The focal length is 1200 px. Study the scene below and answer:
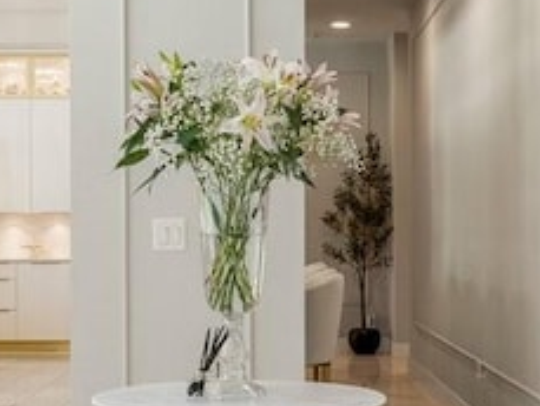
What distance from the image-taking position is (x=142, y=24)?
4798 mm

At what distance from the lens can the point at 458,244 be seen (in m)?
7.95

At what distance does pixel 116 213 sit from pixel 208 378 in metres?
1.57

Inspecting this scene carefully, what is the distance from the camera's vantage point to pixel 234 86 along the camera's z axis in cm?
326

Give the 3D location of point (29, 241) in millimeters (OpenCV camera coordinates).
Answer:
(-2404, 391, 12031)

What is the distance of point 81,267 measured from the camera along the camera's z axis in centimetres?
475

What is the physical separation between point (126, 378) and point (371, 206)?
8022mm

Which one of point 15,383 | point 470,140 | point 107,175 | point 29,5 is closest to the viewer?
point 107,175

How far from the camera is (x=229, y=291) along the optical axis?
3.30 metres

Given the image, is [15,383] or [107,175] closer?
[107,175]

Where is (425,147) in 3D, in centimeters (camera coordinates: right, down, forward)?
(127, -45, 977)

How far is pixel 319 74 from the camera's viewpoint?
3.33 m

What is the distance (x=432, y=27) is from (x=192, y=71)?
5.91 meters

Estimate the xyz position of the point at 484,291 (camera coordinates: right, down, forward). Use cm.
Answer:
(123, 51, 686)

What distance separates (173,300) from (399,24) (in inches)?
289

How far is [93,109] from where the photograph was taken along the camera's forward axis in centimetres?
478

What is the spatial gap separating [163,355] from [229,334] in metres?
1.50

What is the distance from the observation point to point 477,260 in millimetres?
7138

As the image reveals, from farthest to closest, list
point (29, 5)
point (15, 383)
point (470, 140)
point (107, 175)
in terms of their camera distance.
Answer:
point (29, 5) → point (15, 383) → point (470, 140) → point (107, 175)

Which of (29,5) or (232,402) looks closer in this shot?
(232,402)

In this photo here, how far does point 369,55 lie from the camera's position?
1328 cm

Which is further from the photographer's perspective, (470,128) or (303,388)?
(470,128)

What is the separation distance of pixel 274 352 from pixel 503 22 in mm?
2481
